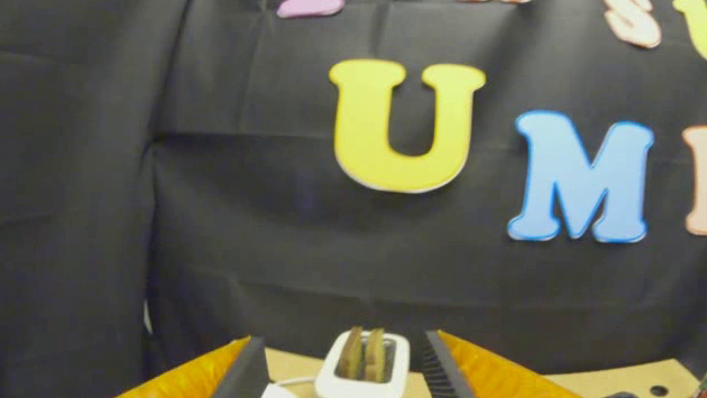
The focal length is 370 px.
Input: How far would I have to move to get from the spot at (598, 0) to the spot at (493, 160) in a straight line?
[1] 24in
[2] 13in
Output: 1
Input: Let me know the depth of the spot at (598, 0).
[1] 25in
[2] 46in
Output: 1
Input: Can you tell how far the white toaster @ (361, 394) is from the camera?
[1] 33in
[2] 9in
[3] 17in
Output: 3
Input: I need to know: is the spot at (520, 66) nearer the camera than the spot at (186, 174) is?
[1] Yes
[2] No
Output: 1
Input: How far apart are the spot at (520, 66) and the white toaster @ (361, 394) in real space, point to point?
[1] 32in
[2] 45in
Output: 1
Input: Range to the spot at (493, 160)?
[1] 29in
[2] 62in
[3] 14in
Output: 1
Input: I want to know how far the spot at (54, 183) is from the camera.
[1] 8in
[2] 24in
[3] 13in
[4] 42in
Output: 2
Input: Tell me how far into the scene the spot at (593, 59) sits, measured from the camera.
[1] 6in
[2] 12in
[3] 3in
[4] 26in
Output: 4
